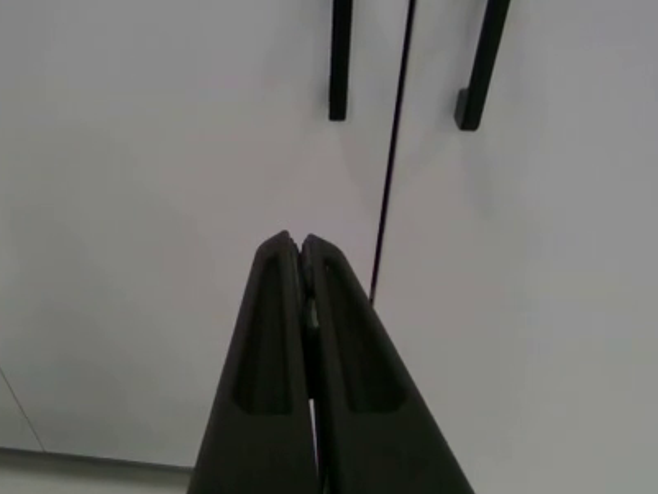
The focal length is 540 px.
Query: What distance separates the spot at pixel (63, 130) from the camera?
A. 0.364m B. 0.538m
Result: A
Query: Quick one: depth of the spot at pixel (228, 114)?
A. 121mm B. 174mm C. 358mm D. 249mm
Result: C
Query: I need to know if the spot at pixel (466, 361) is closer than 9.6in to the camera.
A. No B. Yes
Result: A
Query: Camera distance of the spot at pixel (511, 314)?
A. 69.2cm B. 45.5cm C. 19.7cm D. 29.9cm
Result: B
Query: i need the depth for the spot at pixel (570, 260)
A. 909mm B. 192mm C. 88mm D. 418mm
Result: D
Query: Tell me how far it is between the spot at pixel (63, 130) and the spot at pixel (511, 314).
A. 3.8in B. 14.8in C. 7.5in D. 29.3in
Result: B
